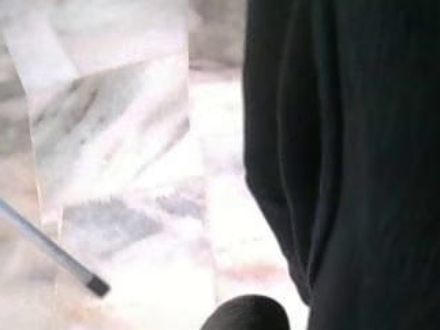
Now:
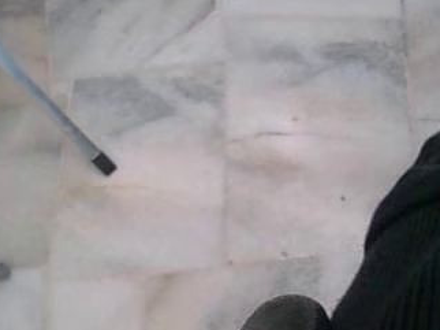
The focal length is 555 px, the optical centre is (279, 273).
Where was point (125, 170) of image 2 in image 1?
[118, 289]
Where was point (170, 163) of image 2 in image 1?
[161, 278]
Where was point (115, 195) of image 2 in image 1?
[110, 315]
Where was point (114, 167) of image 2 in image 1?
[107, 288]
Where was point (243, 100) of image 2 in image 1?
[226, 210]
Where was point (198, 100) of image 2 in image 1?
[183, 215]
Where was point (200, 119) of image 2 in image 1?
[186, 233]
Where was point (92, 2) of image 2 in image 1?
[75, 134]
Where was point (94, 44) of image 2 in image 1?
[80, 172]
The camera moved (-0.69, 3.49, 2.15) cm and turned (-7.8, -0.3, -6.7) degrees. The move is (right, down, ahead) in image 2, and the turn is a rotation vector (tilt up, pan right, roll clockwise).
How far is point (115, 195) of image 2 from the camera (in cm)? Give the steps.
Match in image 1: (110, 315)
Lens distortion: small
Corrected for the turn = (110, 315) rotated by (7.8, 0.3, 6.7) degrees = (114, 220)
Parallax in y = 220 - 195 = 25 px
Pixels from centre = 220 - 273 = -53 px
Depth = (focal length * move down - pixels from centre * move ahead) / parallax = (555 * 3.49 - (-53) * 2.15) / 25 = (1936.95 - (-113.95)) / 25 = 2050.9 / 25 = 82.0 cm
